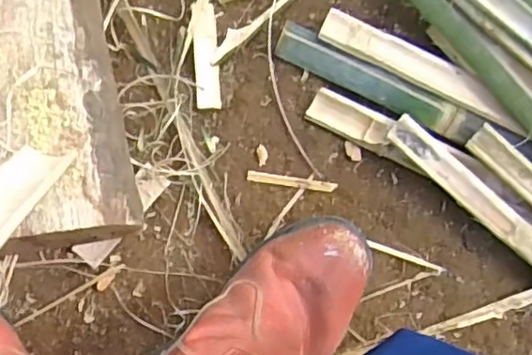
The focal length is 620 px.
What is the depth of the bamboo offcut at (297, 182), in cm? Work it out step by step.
Opposite edges: (246, 175), (336, 188)
True span ≈ 9.3 cm
Span in the image = √((336 - 246)² + (188 - 175)²) = 91 px
Depth = focal length × true span / span in the image = 620 × 9.3 / 91 = 63.4 cm
